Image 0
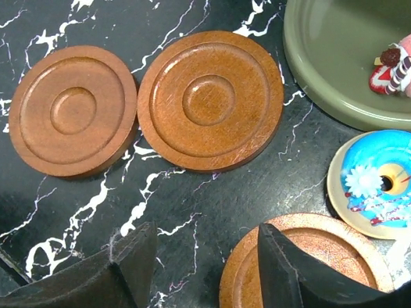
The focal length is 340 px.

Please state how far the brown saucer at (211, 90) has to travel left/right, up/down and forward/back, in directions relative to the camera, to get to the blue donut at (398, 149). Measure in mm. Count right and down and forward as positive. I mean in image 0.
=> 114, 50, -52
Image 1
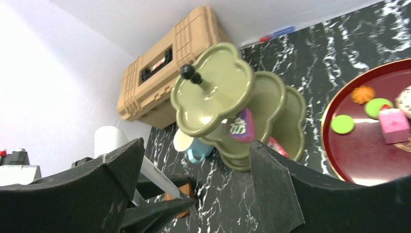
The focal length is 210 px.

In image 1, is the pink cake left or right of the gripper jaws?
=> right
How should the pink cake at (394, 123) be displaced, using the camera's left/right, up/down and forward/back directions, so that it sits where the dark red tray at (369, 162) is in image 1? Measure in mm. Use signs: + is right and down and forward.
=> -6, 78, 50
